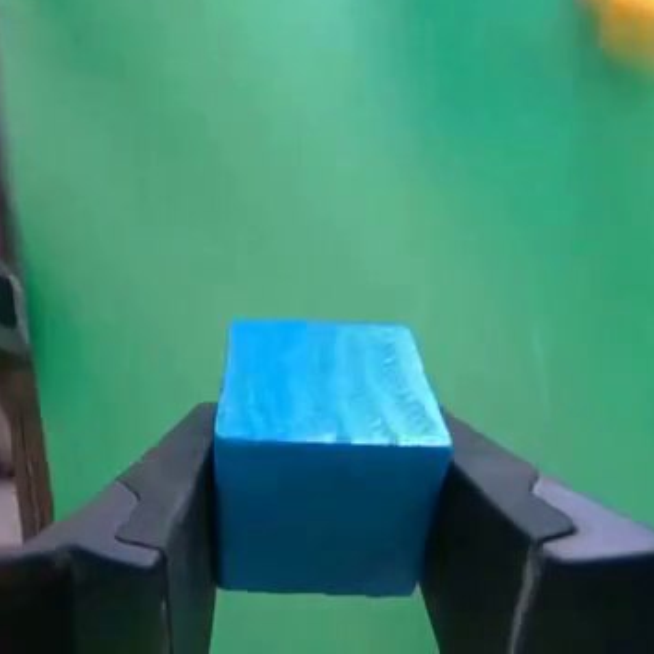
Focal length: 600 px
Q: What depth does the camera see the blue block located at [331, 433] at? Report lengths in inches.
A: 3.0
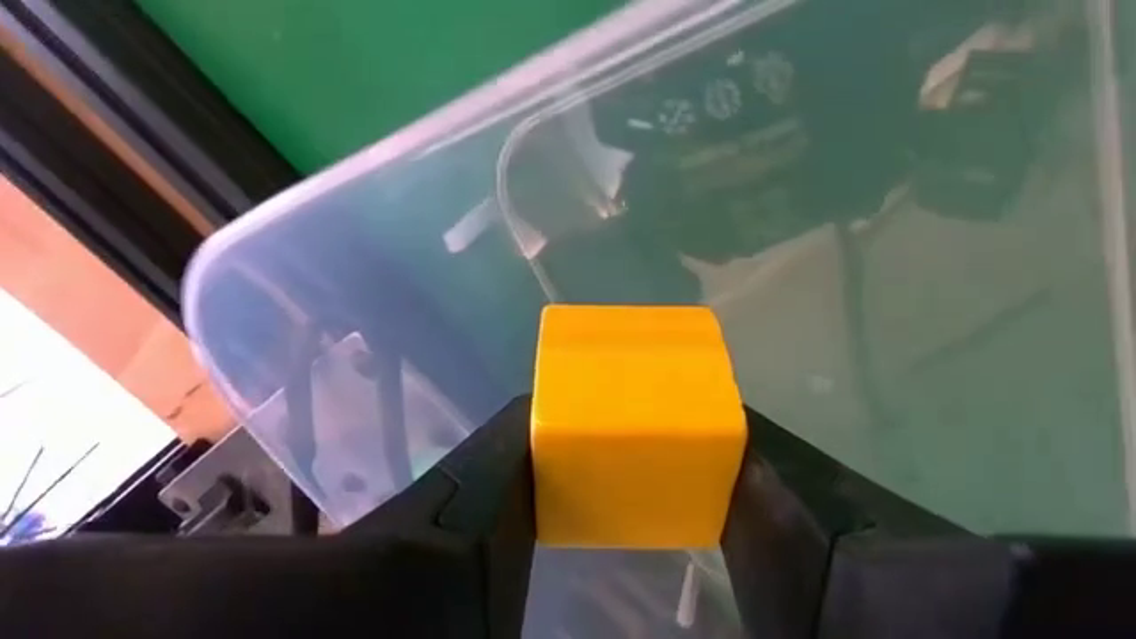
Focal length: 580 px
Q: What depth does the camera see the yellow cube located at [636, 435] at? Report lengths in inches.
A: 3.2
